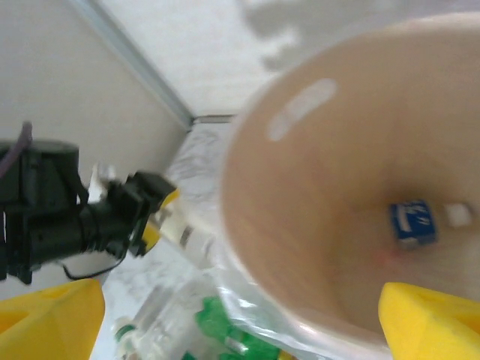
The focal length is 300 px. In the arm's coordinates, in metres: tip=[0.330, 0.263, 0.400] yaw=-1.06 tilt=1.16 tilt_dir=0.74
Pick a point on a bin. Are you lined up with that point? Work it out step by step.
Bin: at (315, 226)
Spot straight below the gripper: (318, 343)
Error right in the picture ≈ -0.031 m
Error up in the picture ≈ 0.178 m
Picture right, in the arm's axes = (cos(yaw), sin(yaw)) = (cos(-1.06), sin(-1.06)) = (0.489, -0.872)
Picture up, in the arm's axes = (-sin(yaw), cos(yaw)) = (0.872, 0.489)
Move = error right × picture right + error up × picture up = -0.031 × (0.489, -0.872) + 0.178 × (0.872, 0.489) = (0.140, 0.114) m
Target = tip + move = (0.330, 0.263) + (0.140, 0.114) = (0.470, 0.377) m
Length of the move = √(0.140² + 0.114²) = 0.181 m
Lined up (within 0.02 m)? 0.181 ≥ 0.02, so no
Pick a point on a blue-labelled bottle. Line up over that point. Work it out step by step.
Blue-labelled bottle: at (411, 221)
Spot straight below the gripper: (318, 343)
Error right in the picture ≈ 0.086 m
Error up in the picture ≈ 0.171 m
Picture right, in the arm's axes = (cos(yaw), sin(yaw)) = (cos(-1.06), sin(-1.06)) = (0.489, -0.872)
Picture up, in the arm's axes = (-sin(yaw), cos(yaw)) = (0.872, 0.489)
Move = error right × picture right + error up × picture up = 0.086 × (0.489, -0.872) + 0.171 × (0.872, 0.489) = (0.191, 0.009) m
Target = tip + move = (0.330, 0.263) + (0.191, 0.009) = (0.521, 0.272) m
Length of the move = √(0.191² + 0.009²) = 0.191 m
Lined up before the move (within 0.02 m)? 0.191 ≥ 0.02, so no
